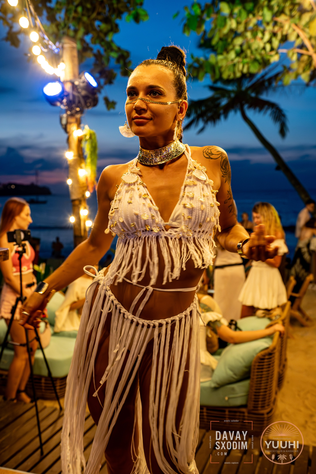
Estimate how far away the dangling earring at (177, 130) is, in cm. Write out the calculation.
Opposite edges: (180, 119), (179, 139)
Real span ≈ 5.5 cm
Span in the image = √((180 - 179)² + (139 - 119)²) = 20 px
Focal length ≈ 470 px
Depth = focal length · real span / span in the image = 470 · 5.5 / 20 = 129.2 cm
